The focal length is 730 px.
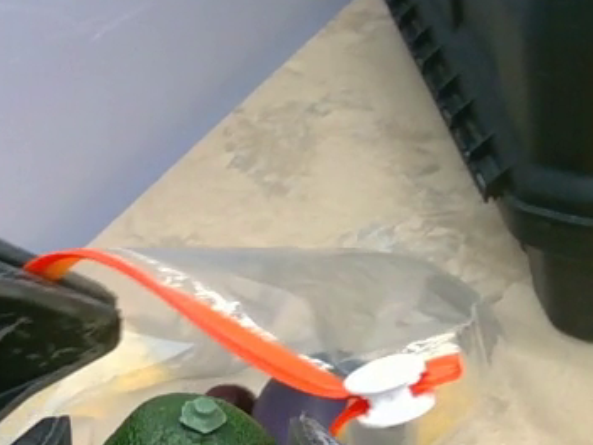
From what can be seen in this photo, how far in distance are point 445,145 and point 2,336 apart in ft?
1.421

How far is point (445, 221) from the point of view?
491 mm

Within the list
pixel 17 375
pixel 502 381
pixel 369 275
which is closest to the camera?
pixel 17 375

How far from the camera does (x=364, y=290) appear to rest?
460 millimetres

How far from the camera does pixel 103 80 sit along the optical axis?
1.915 feet

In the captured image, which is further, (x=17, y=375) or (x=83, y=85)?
(x=83, y=85)

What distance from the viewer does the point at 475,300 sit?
1.439ft

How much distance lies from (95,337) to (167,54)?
484 millimetres

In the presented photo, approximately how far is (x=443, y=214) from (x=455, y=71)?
122mm

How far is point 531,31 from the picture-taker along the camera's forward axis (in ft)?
0.942

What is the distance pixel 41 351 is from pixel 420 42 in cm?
33.2

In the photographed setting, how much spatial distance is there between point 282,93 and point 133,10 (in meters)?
0.148

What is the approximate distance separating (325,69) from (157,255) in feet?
0.808

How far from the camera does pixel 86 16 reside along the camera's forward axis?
557 mm

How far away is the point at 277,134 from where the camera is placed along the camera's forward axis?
61.4cm

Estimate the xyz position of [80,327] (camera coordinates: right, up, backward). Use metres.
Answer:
(-0.053, -0.026, -0.173)

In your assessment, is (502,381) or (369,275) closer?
(502,381)

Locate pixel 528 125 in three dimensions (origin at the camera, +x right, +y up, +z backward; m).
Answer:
(0.093, 0.039, -0.316)

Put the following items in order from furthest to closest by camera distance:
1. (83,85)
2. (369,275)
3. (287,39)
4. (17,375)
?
(287,39) > (83,85) > (369,275) > (17,375)

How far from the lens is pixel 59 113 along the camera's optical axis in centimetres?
56.3

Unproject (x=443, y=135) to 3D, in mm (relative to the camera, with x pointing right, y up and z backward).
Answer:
(104, 62, -554)

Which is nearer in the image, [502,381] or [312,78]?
[502,381]

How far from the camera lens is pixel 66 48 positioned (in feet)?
1.807
